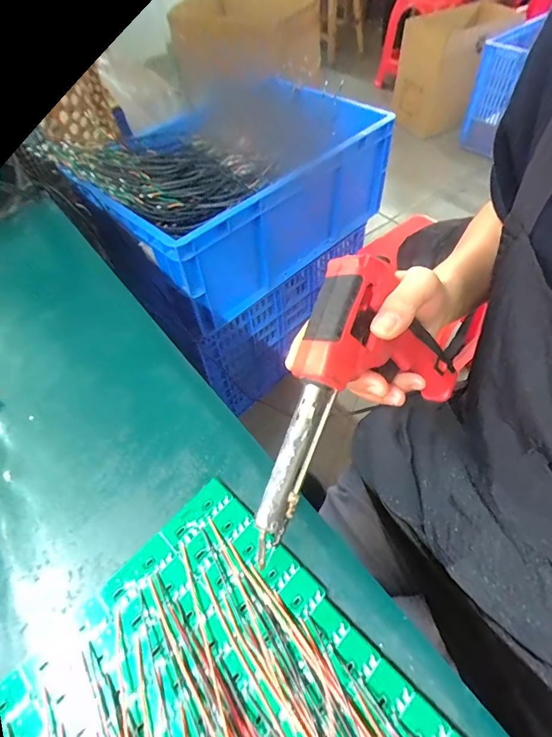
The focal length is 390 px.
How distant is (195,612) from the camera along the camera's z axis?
0.226 meters

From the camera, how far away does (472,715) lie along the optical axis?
195mm

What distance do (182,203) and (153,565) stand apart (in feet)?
2.226

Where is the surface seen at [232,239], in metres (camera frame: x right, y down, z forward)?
(-0.076, -0.227, 0.690)

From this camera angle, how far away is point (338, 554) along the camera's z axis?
242 millimetres

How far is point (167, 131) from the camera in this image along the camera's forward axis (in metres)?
0.791

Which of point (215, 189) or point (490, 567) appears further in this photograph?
point (215, 189)

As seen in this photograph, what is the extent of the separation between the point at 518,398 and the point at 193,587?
243 millimetres

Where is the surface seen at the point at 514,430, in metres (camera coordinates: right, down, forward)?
(0.171, 0.045, 0.281)

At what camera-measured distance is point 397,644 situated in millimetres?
214

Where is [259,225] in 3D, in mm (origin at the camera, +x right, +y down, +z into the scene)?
(-31, -264, 727)

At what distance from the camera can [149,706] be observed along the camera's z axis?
0.204m

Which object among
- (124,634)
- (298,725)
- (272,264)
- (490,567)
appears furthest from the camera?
(272,264)

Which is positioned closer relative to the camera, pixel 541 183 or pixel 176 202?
pixel 541 183

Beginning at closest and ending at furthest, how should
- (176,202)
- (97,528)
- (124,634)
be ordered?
1. (124,634)
2. (97,528)
3. (176,202)

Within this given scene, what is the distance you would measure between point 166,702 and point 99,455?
0.530 feet

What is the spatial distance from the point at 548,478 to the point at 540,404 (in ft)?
0.202

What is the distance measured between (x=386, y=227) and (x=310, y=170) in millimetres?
987

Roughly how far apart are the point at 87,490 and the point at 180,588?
10.1 cm

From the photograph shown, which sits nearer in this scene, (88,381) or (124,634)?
(124,634)

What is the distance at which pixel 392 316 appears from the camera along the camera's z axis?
230 mm

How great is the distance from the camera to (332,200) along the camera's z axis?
0.872 meters

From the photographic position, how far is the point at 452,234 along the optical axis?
793 millimetres
